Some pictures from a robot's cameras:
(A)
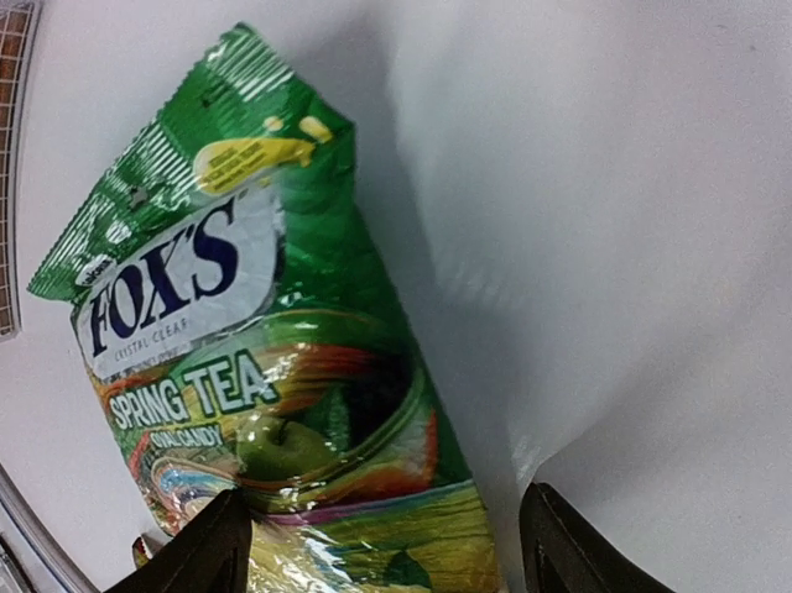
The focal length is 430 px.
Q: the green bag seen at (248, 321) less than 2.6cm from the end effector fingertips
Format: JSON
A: {"result": false}
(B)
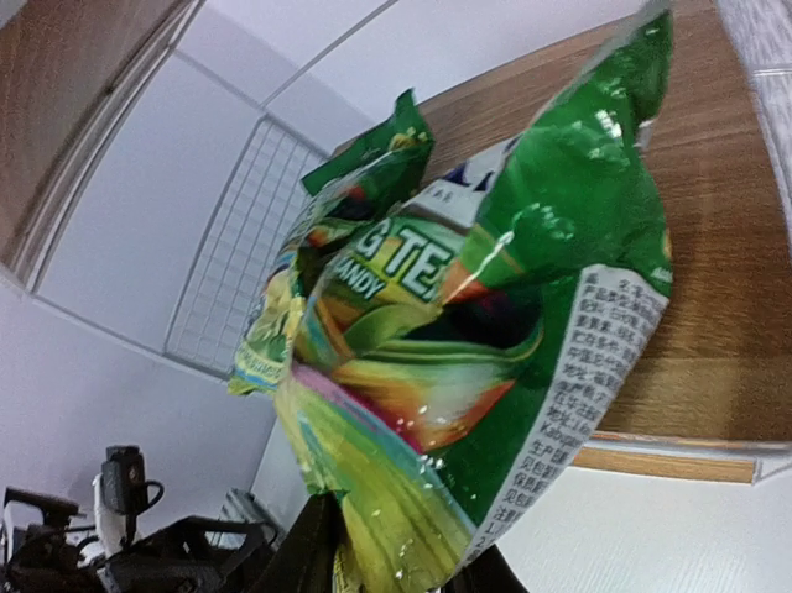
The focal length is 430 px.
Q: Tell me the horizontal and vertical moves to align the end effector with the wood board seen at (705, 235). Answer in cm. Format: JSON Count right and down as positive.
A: {"right_cm": 9.6, "down_cm": -6.0}
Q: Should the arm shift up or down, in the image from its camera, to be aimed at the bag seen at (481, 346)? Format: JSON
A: {"result": "up"}
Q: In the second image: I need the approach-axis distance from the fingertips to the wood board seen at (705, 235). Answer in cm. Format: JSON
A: {"result_cm": 3.7}
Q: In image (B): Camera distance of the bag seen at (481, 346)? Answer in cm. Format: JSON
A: {"result_cm": 7.1}
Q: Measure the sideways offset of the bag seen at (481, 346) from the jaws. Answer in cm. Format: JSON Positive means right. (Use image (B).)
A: {"right_cm": 1.7}
